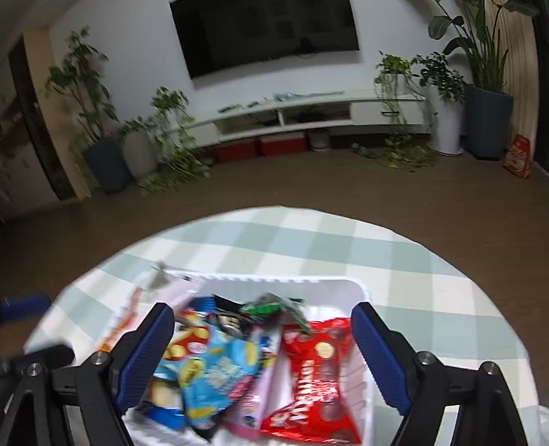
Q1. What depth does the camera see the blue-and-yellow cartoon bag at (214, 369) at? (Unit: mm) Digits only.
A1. 153

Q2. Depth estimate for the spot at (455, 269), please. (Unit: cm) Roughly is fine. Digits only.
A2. 25

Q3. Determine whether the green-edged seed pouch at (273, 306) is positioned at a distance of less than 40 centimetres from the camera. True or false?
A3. True

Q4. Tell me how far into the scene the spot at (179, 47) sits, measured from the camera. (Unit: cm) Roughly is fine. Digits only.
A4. 159

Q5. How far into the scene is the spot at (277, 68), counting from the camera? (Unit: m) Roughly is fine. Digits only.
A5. 1.67

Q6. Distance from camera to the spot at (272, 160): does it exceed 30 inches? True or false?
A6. True

